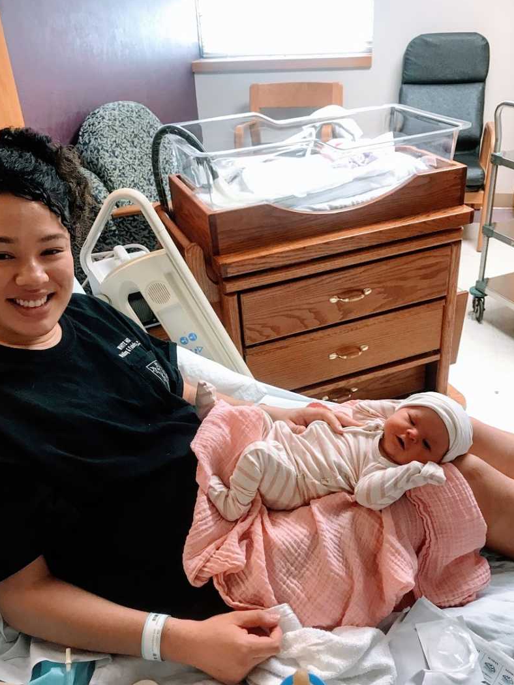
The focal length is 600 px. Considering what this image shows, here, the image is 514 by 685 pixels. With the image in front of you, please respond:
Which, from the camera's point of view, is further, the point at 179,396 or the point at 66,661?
the point at 179,396

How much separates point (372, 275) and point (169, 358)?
0.82m

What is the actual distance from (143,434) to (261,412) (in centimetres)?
25

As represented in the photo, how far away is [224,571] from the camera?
2.96ft

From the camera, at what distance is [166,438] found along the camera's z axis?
3.46 feet

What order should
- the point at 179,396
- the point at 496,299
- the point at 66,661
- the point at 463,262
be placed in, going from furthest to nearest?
the point at 463,262
the point at 496,299
the point at 179,396
the point at 66,661

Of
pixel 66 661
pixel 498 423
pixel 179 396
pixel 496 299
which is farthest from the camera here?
pixel 496 299

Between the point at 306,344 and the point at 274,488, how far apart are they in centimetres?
87

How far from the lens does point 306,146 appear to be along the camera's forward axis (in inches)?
76.4

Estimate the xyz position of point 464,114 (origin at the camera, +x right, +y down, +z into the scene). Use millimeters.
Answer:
(1307, -1435, 3771)

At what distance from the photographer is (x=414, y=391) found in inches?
87.4

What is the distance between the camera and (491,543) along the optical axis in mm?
1031

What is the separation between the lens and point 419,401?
42.6 inches

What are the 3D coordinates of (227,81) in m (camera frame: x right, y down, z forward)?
(-0.19, -1.68, 3.86)

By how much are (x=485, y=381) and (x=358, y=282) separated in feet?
3.05

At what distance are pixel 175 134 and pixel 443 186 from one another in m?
0.85

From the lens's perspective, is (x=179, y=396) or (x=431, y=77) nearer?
(x=179, y=396)

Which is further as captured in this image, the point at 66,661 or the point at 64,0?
the point at 64,0

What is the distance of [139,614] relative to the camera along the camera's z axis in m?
0.87

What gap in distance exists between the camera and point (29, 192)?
34.6 inches

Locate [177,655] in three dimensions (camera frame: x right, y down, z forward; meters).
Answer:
(-0.11, 0.44, 0.84)

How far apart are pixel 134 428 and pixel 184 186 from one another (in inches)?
41.5

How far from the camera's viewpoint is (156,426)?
105 centimetres
